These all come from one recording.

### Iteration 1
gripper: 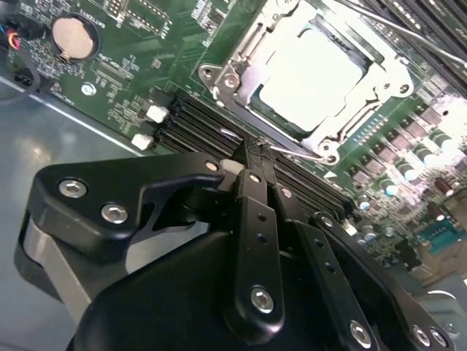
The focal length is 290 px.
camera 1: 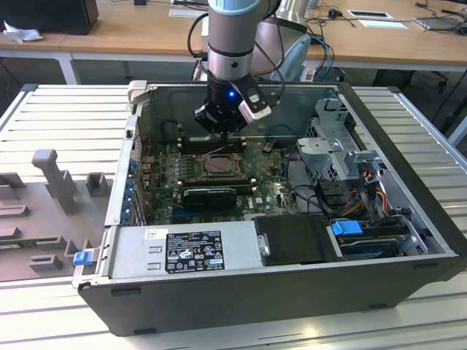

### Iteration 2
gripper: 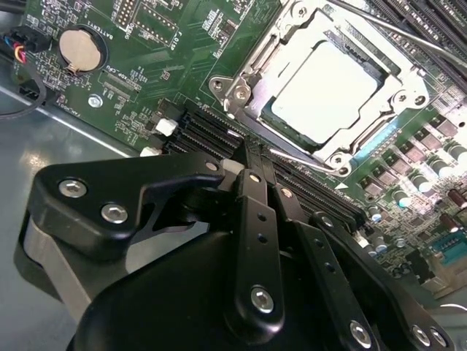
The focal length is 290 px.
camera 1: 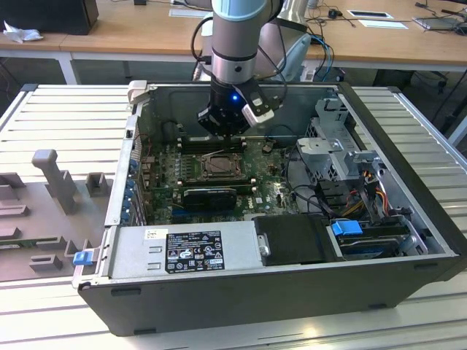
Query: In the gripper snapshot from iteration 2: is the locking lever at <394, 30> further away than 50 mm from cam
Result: yes
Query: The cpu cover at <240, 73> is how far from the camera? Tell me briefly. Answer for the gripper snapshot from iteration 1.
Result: Maybe 153 mm.
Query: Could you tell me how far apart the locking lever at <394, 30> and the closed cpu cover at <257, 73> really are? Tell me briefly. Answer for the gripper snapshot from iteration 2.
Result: Somewhere around 67 mm.
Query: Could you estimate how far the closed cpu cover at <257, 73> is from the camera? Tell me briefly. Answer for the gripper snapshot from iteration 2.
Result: Maybe 145 mm.
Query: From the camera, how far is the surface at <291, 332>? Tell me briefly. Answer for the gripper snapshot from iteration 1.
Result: Close to 66 mm.
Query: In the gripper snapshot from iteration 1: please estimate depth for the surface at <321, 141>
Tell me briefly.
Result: Looks like 173 mm.
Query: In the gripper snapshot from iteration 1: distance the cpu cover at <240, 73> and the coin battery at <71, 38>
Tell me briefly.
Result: Estimated: 88 mm.
